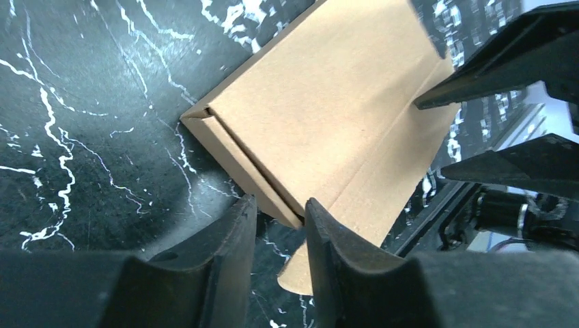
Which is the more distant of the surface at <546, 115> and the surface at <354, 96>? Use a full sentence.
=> Given the surface at <546, 115> and the surface at <354, 96>, the farther one from the lens is the surface at <546, 115>.
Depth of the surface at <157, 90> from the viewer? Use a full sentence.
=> The surface at <157, 90> lies at roughly 17.9 centimetres from the camera.
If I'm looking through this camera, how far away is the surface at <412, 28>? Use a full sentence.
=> From the viewpoint of this photo, the surface at <412, 28> is 22.1 centimetres away.
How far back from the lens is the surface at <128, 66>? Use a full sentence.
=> Along the camera's viewing axis, the surface at <128, 66> is 16.9 centimetres out.
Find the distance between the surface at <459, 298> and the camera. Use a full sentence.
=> Seen from the camera, the surface at <459, 298> lies at a depth of 3.1 centimetres.
